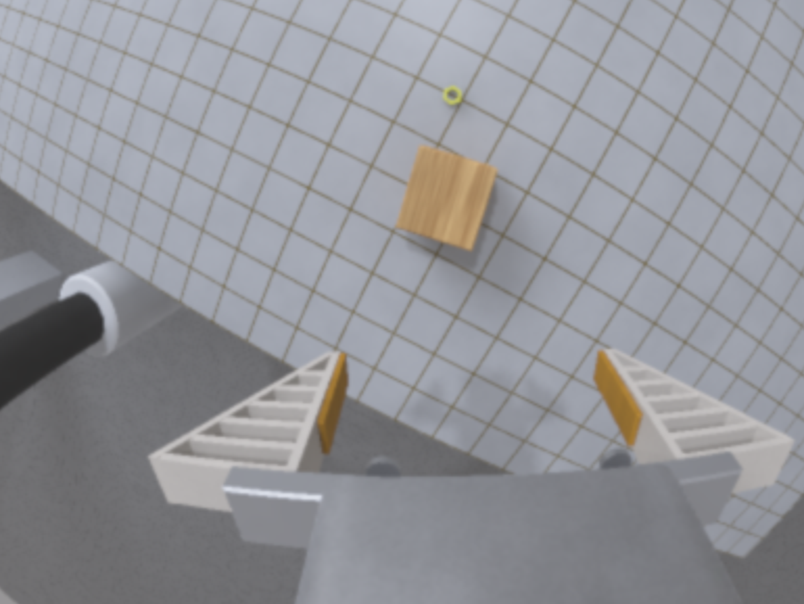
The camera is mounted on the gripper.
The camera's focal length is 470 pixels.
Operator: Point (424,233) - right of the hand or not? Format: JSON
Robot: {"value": false}
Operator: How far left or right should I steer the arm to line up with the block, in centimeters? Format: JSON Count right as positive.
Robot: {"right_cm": -0.1}
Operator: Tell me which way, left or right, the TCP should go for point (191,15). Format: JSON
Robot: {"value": "left"}
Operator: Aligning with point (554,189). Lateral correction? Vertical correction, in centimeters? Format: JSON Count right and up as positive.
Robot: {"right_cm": 8.4, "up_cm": 0.2}
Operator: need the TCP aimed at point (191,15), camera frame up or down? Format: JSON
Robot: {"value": "up"}
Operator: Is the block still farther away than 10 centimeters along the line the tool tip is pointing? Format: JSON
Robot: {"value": true}
